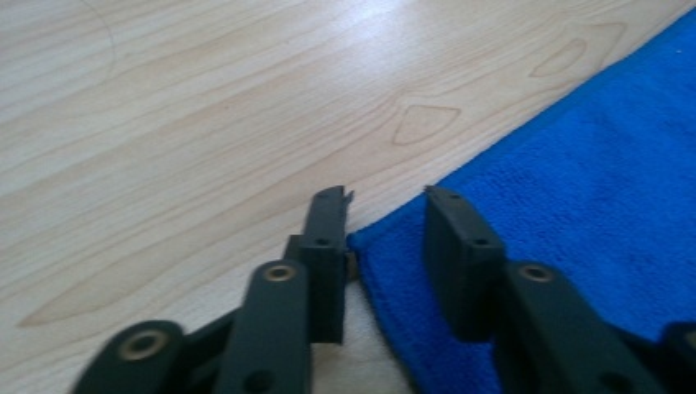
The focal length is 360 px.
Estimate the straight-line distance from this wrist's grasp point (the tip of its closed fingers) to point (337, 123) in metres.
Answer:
0.043

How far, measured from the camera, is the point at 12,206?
0.386 feet

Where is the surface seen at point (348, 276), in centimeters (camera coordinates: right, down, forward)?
(0.0, 2.1, 9.3)

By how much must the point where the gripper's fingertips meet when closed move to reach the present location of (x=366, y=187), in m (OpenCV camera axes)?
(-0.003, -0.011, 0.009)

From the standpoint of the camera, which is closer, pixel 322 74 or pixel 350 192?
pixel 350 192

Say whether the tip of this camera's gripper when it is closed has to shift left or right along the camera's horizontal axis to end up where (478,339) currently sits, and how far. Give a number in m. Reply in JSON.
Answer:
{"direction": "right", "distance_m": 0.018}

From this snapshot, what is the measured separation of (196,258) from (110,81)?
0.292ft

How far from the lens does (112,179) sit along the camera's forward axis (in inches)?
4.83

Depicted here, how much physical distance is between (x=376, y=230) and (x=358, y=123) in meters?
0.053

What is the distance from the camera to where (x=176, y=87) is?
0.467 ft

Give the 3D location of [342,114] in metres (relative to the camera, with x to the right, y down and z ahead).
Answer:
(-0.003, -0.032, 0.137)

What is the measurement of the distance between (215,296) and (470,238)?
75 mm

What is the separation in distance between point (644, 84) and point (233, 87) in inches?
6.49

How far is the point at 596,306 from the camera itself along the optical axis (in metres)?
0.088

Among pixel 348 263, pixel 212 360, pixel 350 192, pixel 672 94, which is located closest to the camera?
pixel 212 360

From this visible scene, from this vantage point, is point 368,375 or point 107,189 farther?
point 107,189

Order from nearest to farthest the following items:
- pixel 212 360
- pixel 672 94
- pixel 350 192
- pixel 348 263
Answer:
pixel 212 360, pixel 348 263, pixel 350 192, pixel 672 94

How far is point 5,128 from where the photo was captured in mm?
132

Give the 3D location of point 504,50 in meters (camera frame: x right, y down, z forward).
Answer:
(0.068, -0.064, 0.155)

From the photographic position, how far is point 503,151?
0.116 metres

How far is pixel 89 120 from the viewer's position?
0.134 metres

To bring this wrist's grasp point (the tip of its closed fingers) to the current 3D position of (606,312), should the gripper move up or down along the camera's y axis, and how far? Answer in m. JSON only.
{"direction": "down", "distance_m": 0.021}

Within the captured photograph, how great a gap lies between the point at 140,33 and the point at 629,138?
0.197m

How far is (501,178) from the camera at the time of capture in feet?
0.348

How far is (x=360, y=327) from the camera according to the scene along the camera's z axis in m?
0.099

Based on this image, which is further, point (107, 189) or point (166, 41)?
point (166, 41)
